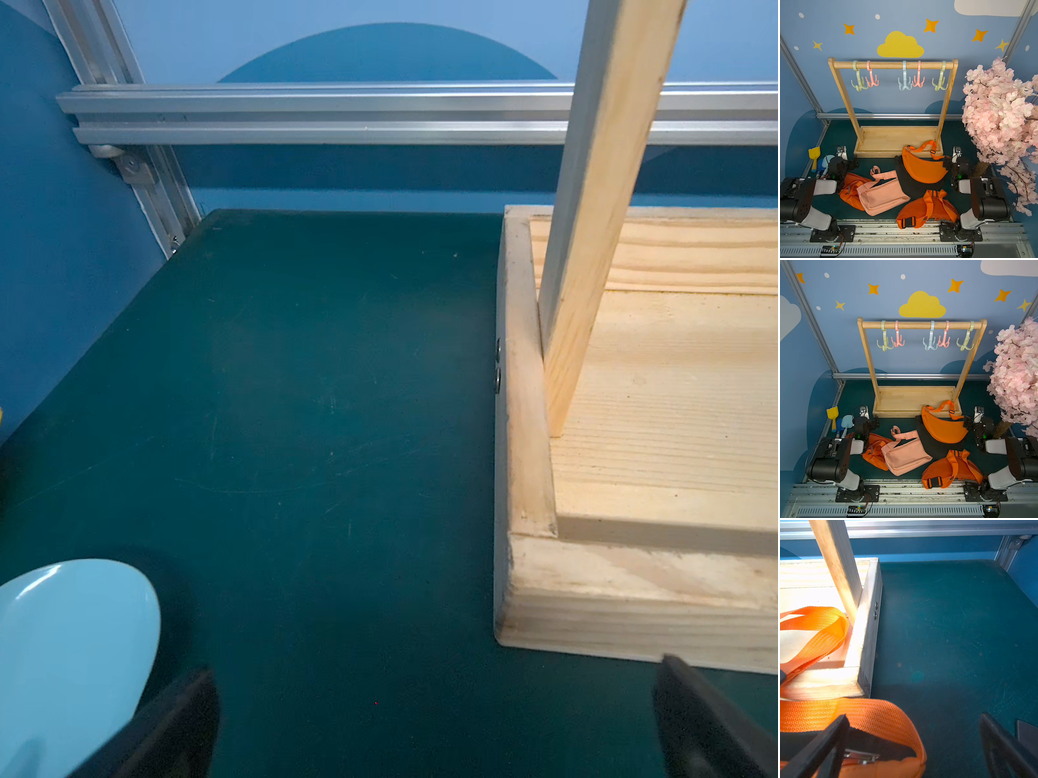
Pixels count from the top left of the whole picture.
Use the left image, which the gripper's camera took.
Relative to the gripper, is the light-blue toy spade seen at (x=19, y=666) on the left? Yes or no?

yes

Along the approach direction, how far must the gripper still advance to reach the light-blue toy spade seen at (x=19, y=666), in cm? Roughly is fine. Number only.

4

